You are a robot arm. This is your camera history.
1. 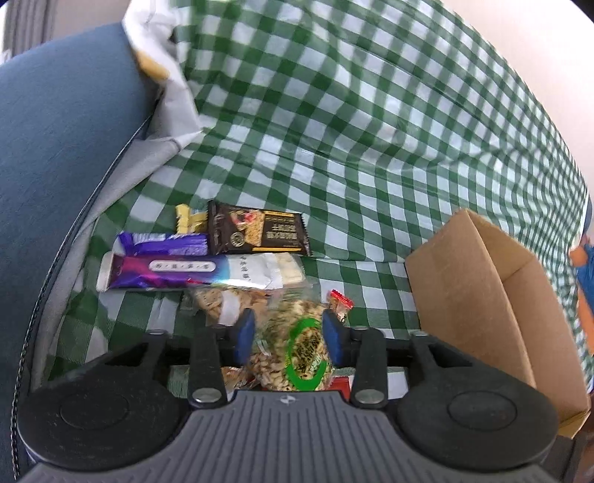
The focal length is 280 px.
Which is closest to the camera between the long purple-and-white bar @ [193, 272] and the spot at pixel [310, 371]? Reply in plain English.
In the depth comparison of the long purple-and-white bar @ [193, 272] and the spot at pixel [310, 371], the closer one is the spot at pixel [310, 371].
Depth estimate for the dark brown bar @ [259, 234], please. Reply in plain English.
From the look of it, the dark brown bar @ [259, 234] is 27.7 cm from the camera.
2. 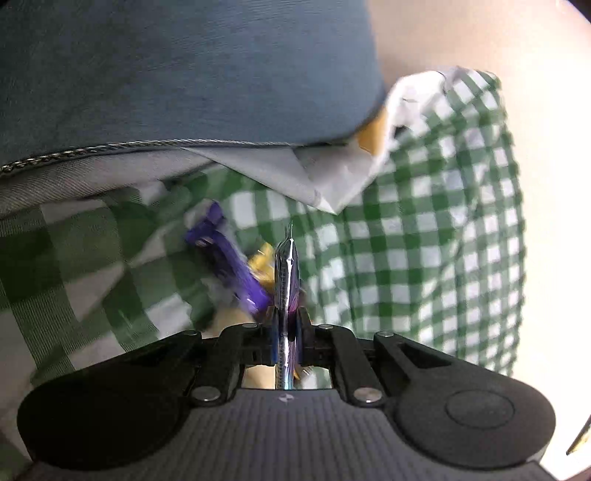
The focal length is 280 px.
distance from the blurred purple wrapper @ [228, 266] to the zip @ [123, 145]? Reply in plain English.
A straight line from the blurred purple wrapper @ [228, 266] to the zip @ [123, 145] would be 11.6 cm long.
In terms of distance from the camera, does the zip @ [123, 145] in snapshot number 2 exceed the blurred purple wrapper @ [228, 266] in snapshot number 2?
nope
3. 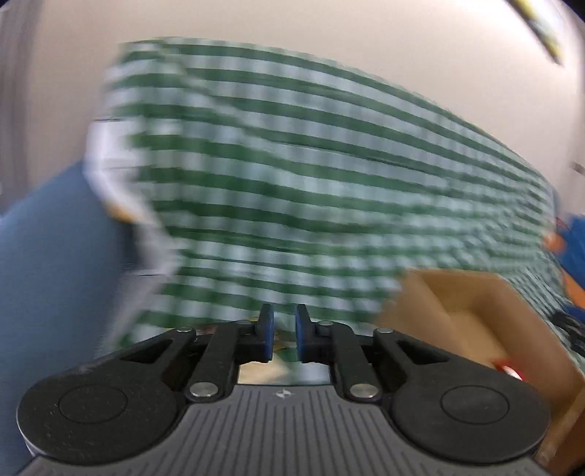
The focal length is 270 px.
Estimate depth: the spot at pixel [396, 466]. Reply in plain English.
The distance from the camera to the spot at pixel [396, 466] is 3.6 cm.
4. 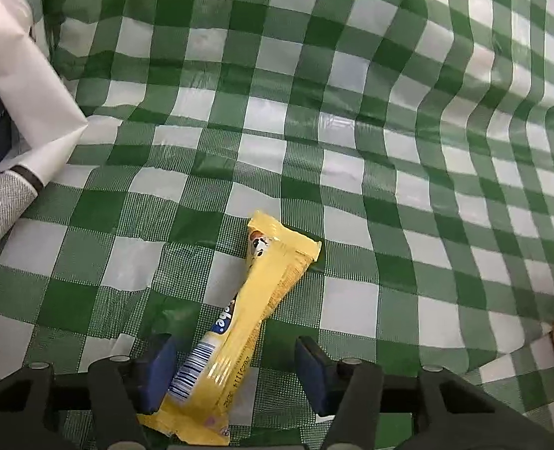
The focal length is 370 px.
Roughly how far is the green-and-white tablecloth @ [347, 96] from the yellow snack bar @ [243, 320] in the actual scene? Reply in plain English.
The 3D distance between the green-and-white tablecloth @ [347, 96] and the yellow snack bar @ [243, 320] comes to 23.4 cm.
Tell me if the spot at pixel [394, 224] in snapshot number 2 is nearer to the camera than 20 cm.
nope
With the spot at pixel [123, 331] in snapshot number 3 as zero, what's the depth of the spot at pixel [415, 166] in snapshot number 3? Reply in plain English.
The front-to-back separation from the spot at pixel [123, 331] in snapshot number 3 back to the spot at pixel [415, 166] in snapshot number 3 is 30.3 cm.
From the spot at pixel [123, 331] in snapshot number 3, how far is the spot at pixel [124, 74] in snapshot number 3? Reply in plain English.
The Euclidean distance from the spot at pixel [123, 331] in snapshot number 3 to the spot at pixel [124, 74] in snapshot number 3 measures 42.1 cm.
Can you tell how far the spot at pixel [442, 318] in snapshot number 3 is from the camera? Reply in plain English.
From the lens, the spot at pixel [442, 318] in snapshot number 3 is about 29.4 cm away.
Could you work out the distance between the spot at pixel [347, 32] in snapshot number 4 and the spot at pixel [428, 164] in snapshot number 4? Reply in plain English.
The real-world distance between the spot at pixel [347, 32] in snapshot number 4 and the spot at pixel [428, 164] in snapshot number 4 is approximately 13.4 cm.
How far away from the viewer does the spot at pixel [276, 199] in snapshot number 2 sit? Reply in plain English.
The z-distance from the camera to the spot at pixel [276, 199] in snapshot number 2 is 30.5 cm.
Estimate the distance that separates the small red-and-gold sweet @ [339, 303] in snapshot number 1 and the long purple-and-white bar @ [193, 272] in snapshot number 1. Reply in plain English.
The vector from the small red-and-gold sweet @ [339, 303] in snapshot number 1 to the long purple-and-white bar @ [193, 272] in snapshot number 1 has a length of 16.3 cm.
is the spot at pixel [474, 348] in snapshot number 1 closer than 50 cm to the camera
yep
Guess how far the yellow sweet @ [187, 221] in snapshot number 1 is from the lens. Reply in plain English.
The yellow sweet @ [187, 221] in snapshot number 1 lies at roughly 27.7 cm from the camera.
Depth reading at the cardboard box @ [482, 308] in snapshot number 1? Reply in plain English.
The cardboard box @ [482, 308] in snapshot number 1 lies at roughly 24.3 cm from the camera.
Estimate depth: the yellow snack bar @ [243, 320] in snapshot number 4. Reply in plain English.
Along the camera's viewing axis, the yellow snack bar @ [243, 320] in snapshot number 4 is 15.1 cm out.
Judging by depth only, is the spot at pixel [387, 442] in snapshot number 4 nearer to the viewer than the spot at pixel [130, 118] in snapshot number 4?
yep
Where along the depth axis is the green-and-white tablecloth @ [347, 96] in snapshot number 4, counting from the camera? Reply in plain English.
The distance from the camera to the green-and-white tablecloth @ [347, 96] in snapshot number 4 is 31.0 cm.
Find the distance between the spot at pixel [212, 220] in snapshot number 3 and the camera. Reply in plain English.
From the look of it, the spot at pixel [212, 220] in snapshot number 3 is 51.6 cm from the camera.
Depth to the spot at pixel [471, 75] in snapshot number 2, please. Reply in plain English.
From the look of it, the spot at pixel [471, 75] in snapshot number 2 is 31.0 cm from the camera.
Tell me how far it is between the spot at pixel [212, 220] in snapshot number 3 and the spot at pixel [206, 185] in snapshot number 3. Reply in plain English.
A string stretched from the spot at pixel [212, 220] in snapshot number 3 to the spot at pixel [206, 185] in snapshot number 3 would measure 7.3 cm.
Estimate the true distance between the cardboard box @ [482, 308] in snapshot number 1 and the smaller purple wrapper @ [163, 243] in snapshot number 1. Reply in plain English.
As the crow flies, the cardboard box @ [482, 308] in snapshot number 1 to the smaller purple wrapper @ [163, 243] in snapshot number 1 is 33.6 cm.
